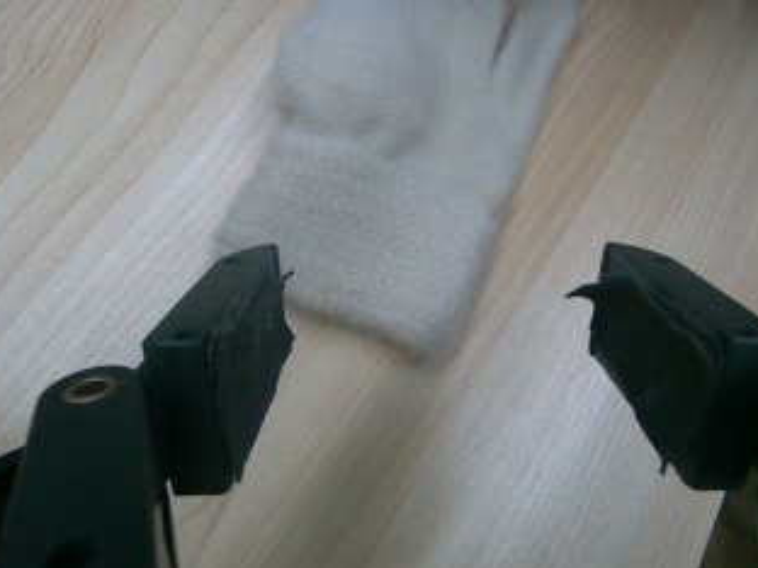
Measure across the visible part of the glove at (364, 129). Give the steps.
Real size ≈ 8.1 cm
Endpoints: (278, 98), (513, 184)
Size in the image = √((513 − 278)² + (184 − 98)²) = 250 px
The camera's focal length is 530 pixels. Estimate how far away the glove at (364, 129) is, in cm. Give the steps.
Depth = focal length × real size ÷ size in the image = 530 × 8.1 ÷ 250 = 17.2 cm
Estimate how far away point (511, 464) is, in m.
0.16
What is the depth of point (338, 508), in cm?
14.6
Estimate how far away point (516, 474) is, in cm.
15.5
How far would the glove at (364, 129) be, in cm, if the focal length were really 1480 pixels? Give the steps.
Depth = focal length × real size ÷ size in the image = 1480 × 8.1 ÷ 250 = 48.0 cm
